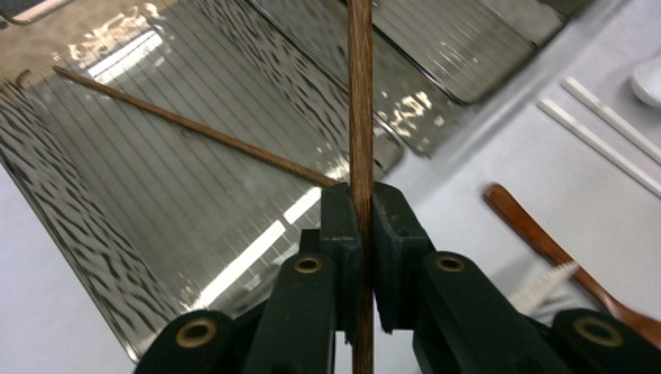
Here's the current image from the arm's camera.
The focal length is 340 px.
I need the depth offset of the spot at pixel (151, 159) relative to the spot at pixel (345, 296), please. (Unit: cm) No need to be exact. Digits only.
17
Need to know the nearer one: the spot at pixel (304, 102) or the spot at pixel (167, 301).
spot at pixel (167, 301)
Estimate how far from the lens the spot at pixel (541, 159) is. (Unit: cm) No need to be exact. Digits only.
25
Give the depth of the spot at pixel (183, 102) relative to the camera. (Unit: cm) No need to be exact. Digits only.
26
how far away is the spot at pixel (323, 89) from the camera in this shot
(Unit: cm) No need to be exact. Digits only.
26
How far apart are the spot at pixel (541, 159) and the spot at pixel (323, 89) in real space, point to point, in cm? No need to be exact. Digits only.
17
